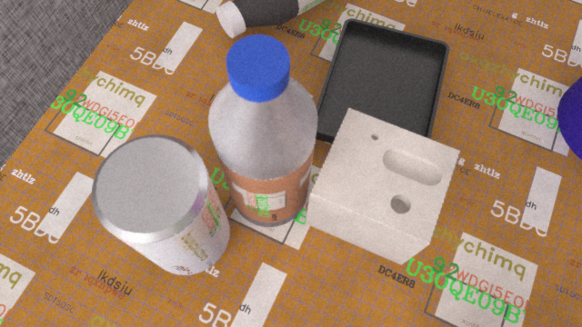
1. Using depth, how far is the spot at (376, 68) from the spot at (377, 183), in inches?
6.4 inches
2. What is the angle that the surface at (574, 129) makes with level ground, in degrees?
90°
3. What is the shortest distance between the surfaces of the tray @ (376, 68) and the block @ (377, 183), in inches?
0.2 inches
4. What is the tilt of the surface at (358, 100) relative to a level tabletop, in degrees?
0°
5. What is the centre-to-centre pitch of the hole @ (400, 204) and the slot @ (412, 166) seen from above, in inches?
1.1 inches
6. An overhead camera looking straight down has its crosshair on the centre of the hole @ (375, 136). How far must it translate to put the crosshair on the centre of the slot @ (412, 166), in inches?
1.3 inches
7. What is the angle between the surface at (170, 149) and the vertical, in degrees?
90°
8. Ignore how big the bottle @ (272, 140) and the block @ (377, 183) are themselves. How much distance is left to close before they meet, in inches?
0.3 inches
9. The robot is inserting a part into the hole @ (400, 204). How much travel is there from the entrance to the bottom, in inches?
0.4 inches
